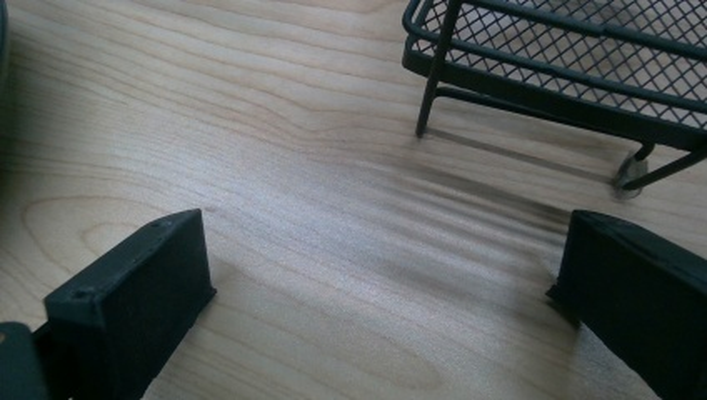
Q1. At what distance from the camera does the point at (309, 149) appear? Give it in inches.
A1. 4.6

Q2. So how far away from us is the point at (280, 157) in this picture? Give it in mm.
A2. 115

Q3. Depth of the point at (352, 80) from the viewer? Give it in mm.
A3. 129

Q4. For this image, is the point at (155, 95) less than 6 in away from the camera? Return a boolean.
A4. true

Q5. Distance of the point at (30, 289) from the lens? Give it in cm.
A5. 9.6

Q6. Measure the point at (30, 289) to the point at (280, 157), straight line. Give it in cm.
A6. 7.6

